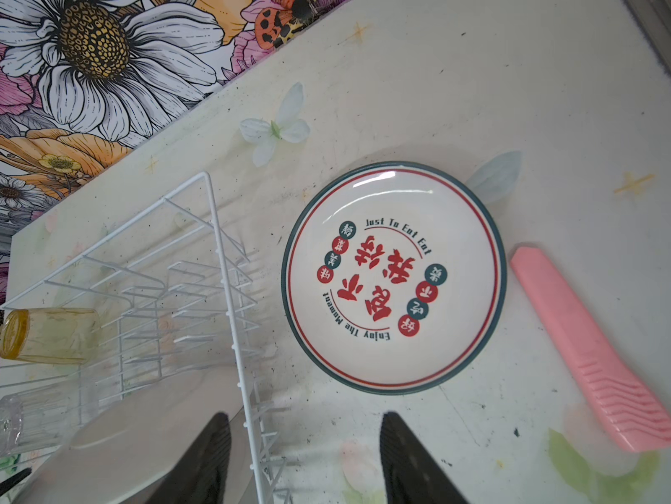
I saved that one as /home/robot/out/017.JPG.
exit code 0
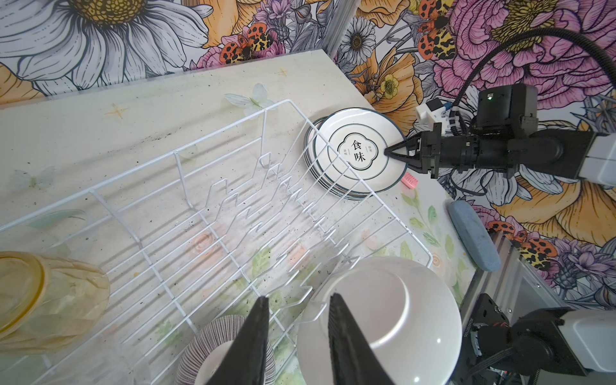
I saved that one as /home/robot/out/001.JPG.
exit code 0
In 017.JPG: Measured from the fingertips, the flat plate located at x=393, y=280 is 0.198m away.
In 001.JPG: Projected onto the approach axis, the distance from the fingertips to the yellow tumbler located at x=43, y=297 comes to 0.059m.
